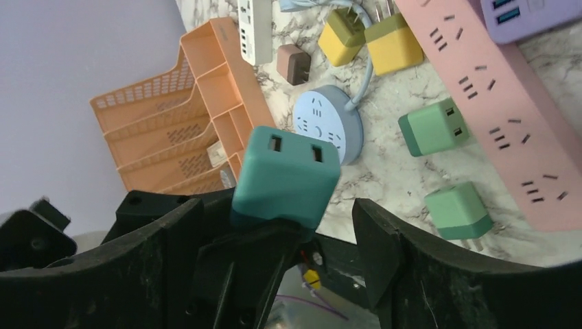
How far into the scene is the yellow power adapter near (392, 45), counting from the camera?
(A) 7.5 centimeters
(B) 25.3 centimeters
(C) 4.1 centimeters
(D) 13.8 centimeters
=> B
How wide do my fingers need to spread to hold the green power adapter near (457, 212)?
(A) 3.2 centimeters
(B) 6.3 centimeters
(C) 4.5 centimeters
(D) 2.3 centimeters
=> C
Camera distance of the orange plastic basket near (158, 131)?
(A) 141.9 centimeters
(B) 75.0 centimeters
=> B
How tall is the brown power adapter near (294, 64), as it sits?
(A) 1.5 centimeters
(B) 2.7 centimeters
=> B
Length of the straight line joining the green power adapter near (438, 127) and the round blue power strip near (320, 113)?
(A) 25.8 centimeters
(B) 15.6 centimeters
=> B
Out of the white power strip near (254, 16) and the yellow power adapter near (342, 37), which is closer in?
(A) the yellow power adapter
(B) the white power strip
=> A
